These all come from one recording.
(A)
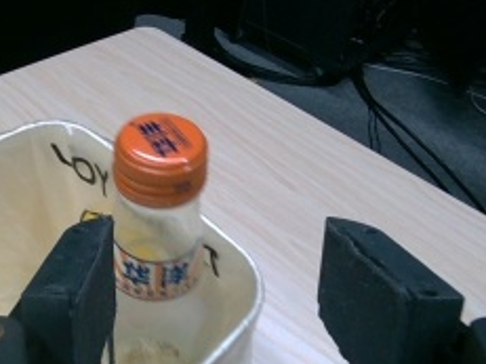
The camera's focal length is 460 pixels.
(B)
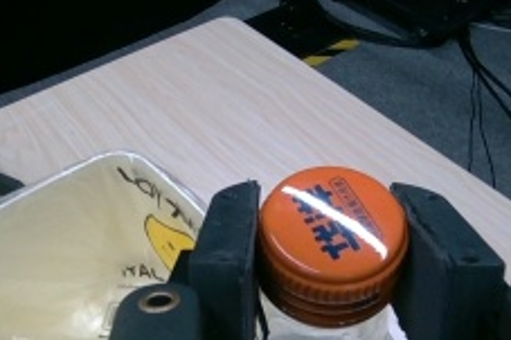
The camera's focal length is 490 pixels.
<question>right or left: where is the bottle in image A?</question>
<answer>Left</answer>
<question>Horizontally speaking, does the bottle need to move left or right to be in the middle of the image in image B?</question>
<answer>Left</answer>
